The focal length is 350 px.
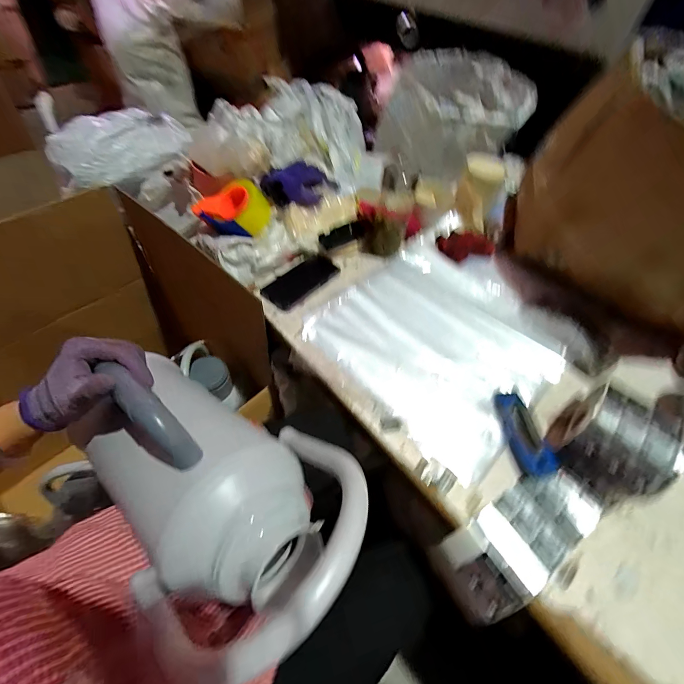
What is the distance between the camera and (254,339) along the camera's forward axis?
120.0cm

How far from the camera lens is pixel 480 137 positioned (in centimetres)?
104.7

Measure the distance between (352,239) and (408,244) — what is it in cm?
15.3

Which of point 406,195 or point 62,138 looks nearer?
point 406,195

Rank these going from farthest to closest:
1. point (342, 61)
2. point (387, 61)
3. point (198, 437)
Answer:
1. point (387, 61)
2. point (342, 61)
3. point (198, 437)

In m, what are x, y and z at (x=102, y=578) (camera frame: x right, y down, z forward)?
(-0.271, 0.268, 0.392)

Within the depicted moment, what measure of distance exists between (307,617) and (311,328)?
0.495 metres

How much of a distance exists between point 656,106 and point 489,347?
1.399 ft

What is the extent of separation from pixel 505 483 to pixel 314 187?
28.22 inches

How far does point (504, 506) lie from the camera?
48.8cm

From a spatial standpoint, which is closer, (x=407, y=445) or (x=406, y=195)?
(x=407, y=445)

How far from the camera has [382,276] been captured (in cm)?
74.3

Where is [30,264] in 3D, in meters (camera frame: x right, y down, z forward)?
(-0.741, -0.184, 0.824)

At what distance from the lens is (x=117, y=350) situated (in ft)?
1.208

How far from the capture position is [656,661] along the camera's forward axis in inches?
15.43

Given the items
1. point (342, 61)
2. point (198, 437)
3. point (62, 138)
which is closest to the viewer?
point (198, 437)

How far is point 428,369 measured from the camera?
601mm

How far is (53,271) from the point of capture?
0.849 m

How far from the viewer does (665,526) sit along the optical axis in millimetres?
485

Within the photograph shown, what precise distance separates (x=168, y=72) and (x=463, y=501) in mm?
2343

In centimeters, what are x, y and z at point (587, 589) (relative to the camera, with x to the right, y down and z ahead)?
(30.7, 30.9, 43.3)

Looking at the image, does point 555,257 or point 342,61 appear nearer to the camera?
point 555,257

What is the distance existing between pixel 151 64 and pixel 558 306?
2.196 meters
